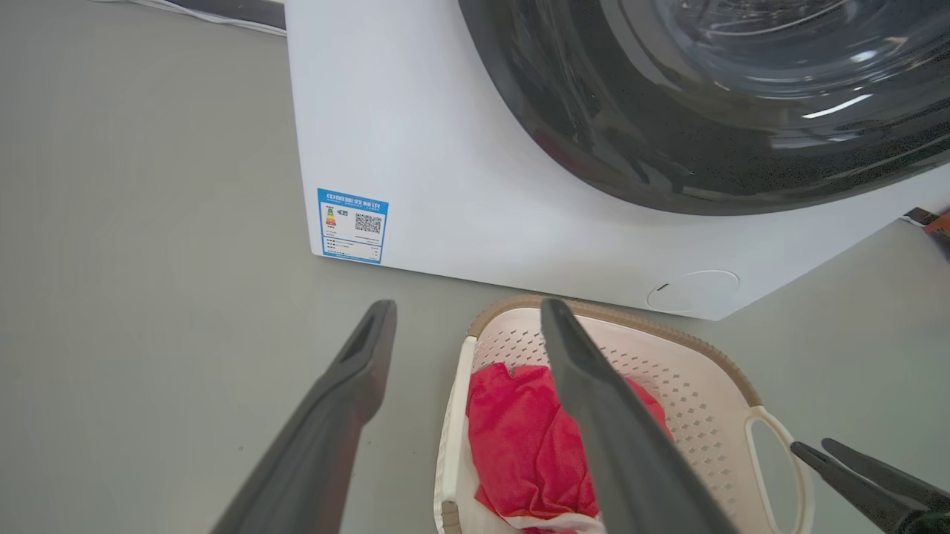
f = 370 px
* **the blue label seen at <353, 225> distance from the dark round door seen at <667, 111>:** 32.9 cm
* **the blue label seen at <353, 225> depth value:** 42.1 cm
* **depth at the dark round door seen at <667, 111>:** 27.5 cm
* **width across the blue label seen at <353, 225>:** 7.2 cm
